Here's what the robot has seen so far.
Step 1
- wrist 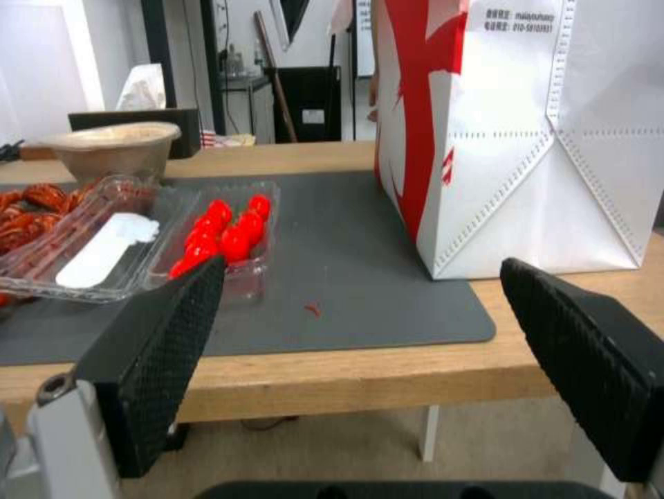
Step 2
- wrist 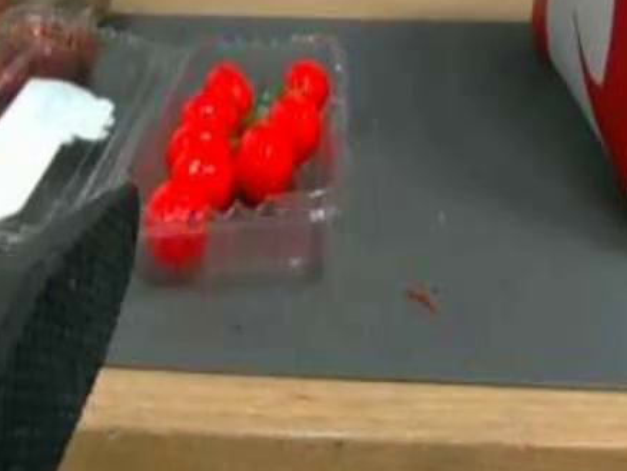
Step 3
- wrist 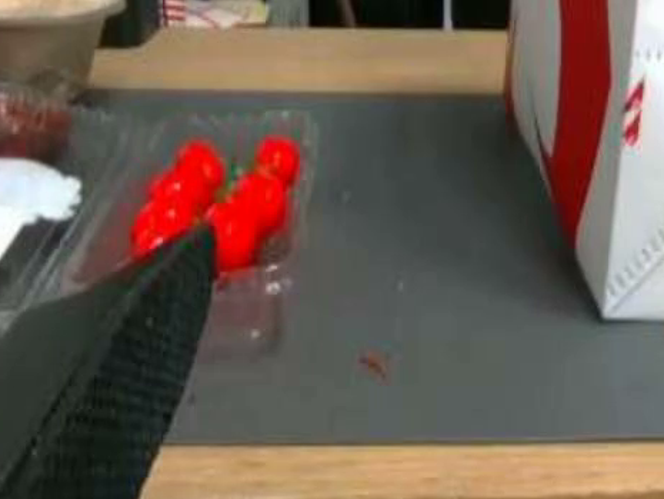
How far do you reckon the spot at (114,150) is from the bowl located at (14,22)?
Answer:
13.8 centimeters
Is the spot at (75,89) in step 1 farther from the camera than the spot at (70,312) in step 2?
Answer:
yes
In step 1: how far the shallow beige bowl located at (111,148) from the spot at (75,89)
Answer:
41.1 centimeters
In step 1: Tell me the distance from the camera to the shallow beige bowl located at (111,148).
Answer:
46.6 centimeters
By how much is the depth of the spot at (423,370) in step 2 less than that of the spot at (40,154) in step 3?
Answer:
21.2 centimeters
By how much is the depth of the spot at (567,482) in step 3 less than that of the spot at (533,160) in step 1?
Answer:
3.7 centimeters
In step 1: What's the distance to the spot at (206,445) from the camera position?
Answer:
114.1 centimeters
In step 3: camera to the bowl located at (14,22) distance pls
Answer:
52.9 centimeters
